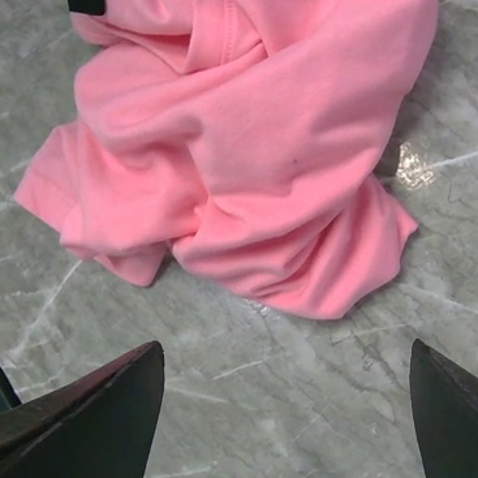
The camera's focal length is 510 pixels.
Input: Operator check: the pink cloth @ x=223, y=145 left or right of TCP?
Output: left
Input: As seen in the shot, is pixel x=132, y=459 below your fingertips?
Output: yes
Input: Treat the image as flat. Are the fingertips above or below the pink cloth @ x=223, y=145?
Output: below
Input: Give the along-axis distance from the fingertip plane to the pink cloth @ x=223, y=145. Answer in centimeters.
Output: 10.8
